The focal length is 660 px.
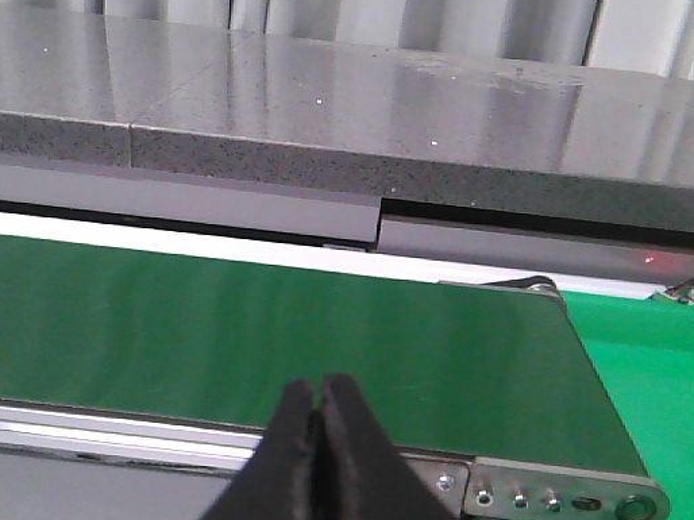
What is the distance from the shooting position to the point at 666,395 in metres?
0.46

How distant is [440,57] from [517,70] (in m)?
0.12

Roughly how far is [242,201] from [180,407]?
0.32 meters

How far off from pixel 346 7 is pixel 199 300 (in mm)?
856

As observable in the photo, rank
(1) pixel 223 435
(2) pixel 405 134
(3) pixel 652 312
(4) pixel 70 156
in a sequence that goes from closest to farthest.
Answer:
1. (1) pixel 223 435
2. (3) pixel 652 312
3. (4) pixel 70 156
4. (2) pixel 405 134

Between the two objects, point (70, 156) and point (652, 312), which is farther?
point (70, 156)

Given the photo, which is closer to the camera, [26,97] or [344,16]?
[26,97]

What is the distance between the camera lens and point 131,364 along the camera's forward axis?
1.019 ft

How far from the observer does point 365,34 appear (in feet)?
3.59

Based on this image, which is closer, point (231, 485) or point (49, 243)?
point (231, 485)

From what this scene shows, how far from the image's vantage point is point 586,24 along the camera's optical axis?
1.09 m

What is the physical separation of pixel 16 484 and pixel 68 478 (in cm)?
2.6

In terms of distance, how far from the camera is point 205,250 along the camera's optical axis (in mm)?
573

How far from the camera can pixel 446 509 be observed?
0.07 metres

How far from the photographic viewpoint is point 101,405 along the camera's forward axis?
284mm

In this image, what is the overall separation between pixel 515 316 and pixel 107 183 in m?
0.38

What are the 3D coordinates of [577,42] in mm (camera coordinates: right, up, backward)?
(370, 350, -1093)

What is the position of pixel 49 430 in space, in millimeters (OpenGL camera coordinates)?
(-129, -74, -286)

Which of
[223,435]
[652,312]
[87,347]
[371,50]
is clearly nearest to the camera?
[223,435]

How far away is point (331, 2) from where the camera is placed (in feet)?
3.60

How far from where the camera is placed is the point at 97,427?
282mm

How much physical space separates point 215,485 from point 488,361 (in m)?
0.15

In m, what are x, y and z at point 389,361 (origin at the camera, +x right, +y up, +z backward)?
(0.021, -0.051, -0.337)
